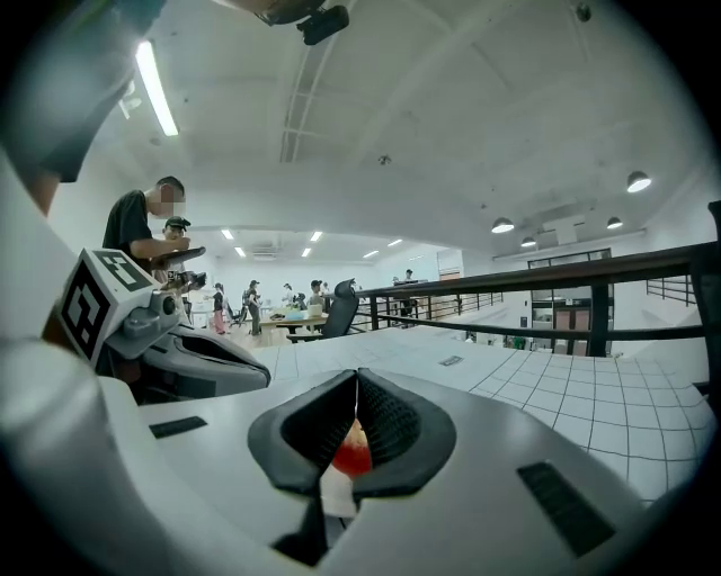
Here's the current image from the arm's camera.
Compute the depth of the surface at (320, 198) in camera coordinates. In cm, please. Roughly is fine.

275 cm.

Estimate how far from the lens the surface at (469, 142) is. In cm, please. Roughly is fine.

204 cm.

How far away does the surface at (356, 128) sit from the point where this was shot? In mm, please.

2097 mm.

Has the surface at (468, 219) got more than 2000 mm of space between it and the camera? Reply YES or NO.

YES.

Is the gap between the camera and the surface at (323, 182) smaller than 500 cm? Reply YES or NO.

YES.

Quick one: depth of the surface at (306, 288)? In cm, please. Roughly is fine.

516 cm.

